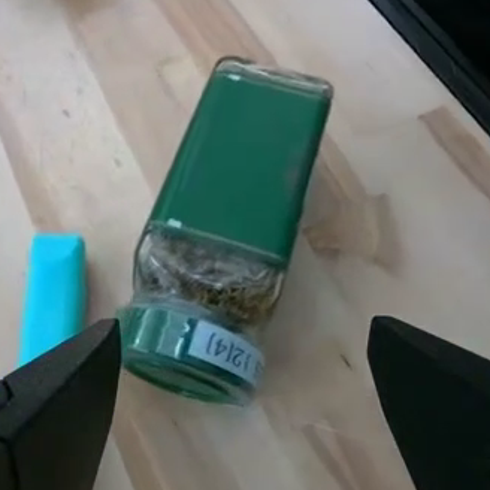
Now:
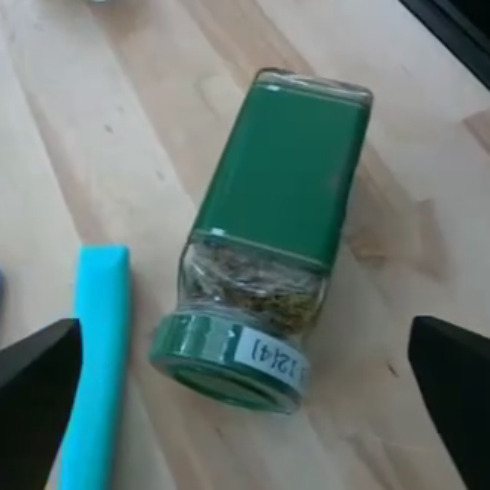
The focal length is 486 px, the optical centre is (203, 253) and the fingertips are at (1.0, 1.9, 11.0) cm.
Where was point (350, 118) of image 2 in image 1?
[310, 111]
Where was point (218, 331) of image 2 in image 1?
[174, 325]
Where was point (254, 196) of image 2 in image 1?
[212, 187]
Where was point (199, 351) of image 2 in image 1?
[154, 346]
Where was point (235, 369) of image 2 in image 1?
[190, 364]
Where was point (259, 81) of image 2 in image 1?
[220, 70]
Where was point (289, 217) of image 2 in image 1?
[246, 209]
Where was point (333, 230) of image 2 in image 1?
[291, 224]
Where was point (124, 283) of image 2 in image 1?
[79, 273]
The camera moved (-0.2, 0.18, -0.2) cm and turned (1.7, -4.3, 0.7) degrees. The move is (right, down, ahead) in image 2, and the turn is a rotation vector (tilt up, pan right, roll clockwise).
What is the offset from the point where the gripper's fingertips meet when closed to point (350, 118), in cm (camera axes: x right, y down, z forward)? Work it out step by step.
Same point in image 1: (310, 111)
Lens distortion: small
With the camera's turn undone = (310, 111) rotated by (-1.7, 4.3, -0.7) degrees = (346, 122)
Disparity in x = 346 - 350 = -4 px, too small to triangulate
Estimated depth ~ 15.6 cm
Right of the camera = (x - centre x) * depth / focal length = (350 - 203) * 15.6 / 486 = 4.7 cm
Down from the camera = (y - centre y) * depth / focal length = (118 - 253) * 15.6 / 486 = -4.3 cm
Offset = (right, down, depth) - fingertips = (4.7, -4.3, 15.6) - (1.0, 1.9, 11.0) = (3.7, -6.2, 4.6) cm
Between the fingers? no
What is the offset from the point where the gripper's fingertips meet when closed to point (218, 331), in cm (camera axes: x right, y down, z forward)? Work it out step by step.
Same point in image 1: (174, 325)
Lens distortion: small
With the camera's turn undone = (174, 325) rotated by (-1.7, 4.3, -0.7) degrees = (211, 340)
Disparity in y = 340 - 331 = 9 px, too small to triangulate
Estimated depth ~ 12.5 cm
Right of the camera = (x - centre x) * depth / focal length = (218 - 203) * 12.5 / 486 = 0.4 cm
Down from the camera = (y - centre y) * depth / focal length = (331 - 253) * 12.5 / 486 = 2.0 cm
Offset = (right, down, depth) - fingertips = (0.4, 2.0, 12.5) - (1.0, 1.9, 11.0) = (-0.6, 0.1, 1.5) cm
Between the fingers? maybe
